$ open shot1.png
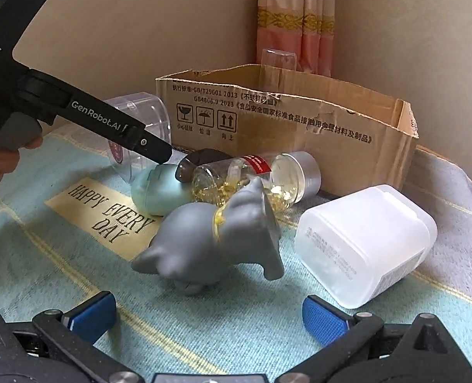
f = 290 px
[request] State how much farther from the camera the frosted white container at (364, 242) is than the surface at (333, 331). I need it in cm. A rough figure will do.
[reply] 4 cm
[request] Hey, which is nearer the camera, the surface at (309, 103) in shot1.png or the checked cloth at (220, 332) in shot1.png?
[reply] the checked cloth at (220, 332) in shot1.png
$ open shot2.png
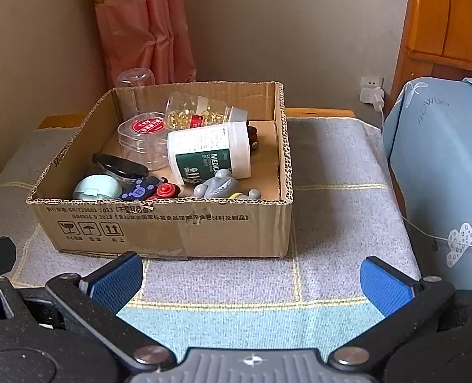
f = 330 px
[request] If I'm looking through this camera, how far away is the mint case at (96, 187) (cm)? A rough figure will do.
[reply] 35 cm
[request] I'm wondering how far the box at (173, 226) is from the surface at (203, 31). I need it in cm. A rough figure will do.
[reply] 96 cm
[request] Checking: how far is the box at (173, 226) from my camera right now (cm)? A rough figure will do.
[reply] 29 cm
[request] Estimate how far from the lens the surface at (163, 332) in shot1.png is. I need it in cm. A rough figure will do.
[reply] 13 cm
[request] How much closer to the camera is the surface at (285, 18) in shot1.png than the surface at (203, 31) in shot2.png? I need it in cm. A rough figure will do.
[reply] 35 cm
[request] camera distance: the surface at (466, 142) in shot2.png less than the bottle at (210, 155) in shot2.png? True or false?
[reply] false
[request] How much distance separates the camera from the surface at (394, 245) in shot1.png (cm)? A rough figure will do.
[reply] 14 cm
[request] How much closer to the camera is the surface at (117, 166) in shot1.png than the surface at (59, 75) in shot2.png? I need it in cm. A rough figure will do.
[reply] 41 cm
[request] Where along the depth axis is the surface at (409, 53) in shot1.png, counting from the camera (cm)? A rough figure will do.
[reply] 83 cm
